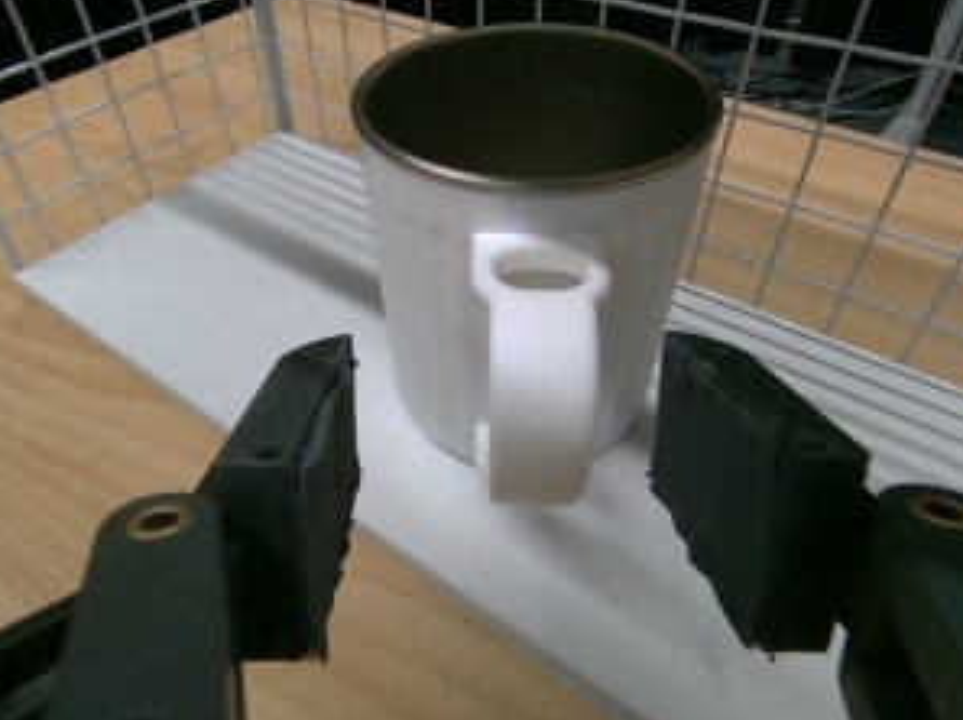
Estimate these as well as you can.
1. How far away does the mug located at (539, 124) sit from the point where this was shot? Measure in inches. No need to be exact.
Depth: 9 inches.
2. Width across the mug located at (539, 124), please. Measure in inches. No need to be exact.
3 inches wide.
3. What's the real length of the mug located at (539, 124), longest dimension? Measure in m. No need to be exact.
Around 0.13 meters, longest side.
